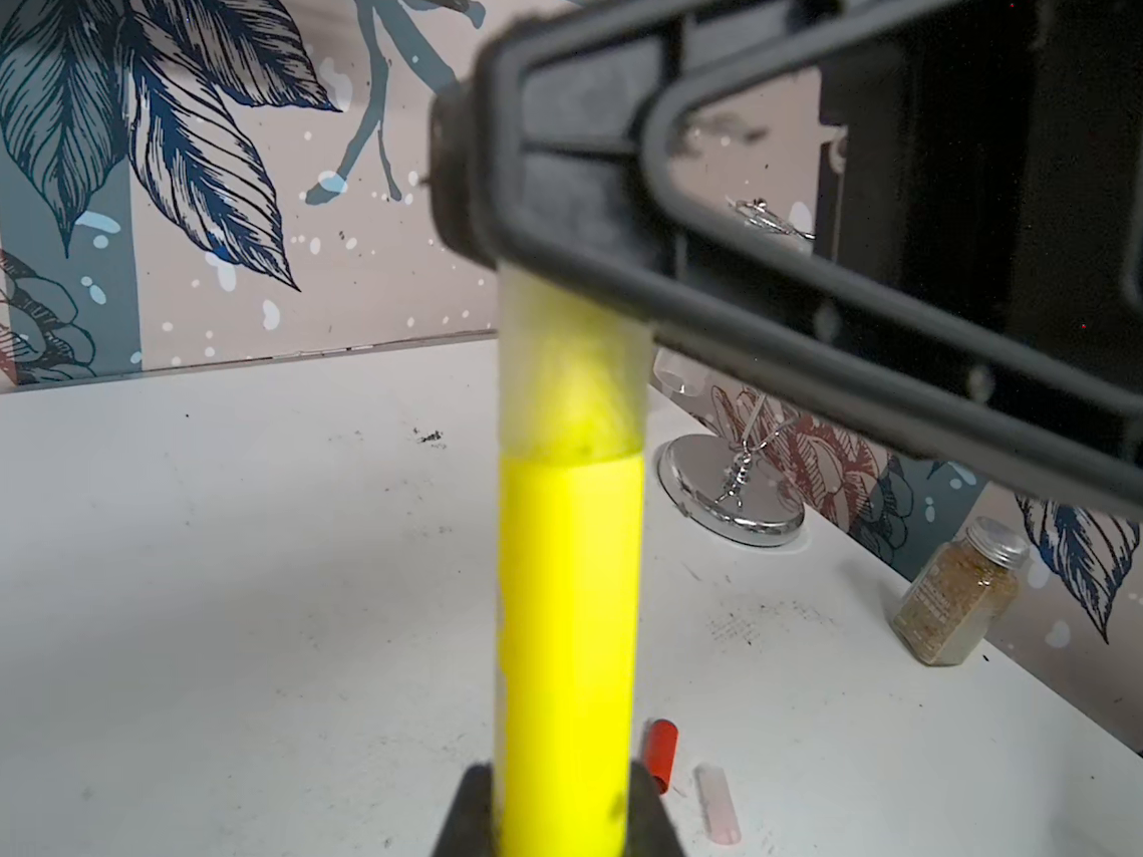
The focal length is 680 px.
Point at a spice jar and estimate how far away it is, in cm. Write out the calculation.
Location: (960, 593)
Endpoints: (913, 653), (1011, 529)
Apparent size = √((1011 − 913)² + (653 − 529)²) = 158 px
Real size ≈ 12.0 cm
Depth = focal length × real size ÷ apparent size = 680 × 12.0 ÷ 158 = 51.6 cm
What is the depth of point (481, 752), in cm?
37.6
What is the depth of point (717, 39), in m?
0.055
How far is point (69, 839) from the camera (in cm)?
28.7
